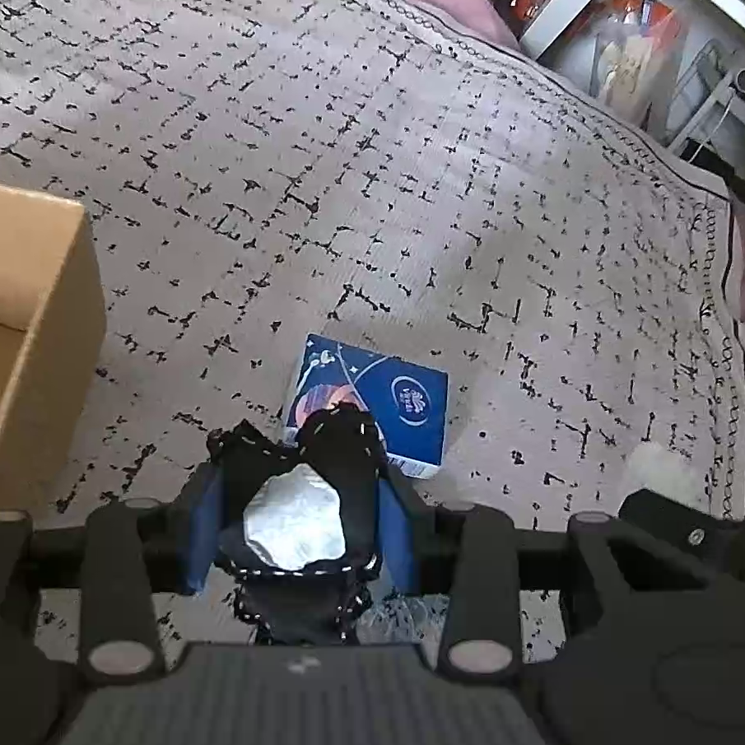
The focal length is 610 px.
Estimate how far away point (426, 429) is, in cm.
26.7
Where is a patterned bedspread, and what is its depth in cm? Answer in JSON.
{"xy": [287, 148], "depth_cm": 39.6}
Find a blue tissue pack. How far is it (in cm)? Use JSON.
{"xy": [406, 398], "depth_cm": 27.4}
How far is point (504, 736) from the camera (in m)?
0.05
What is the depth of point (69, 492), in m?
0.24
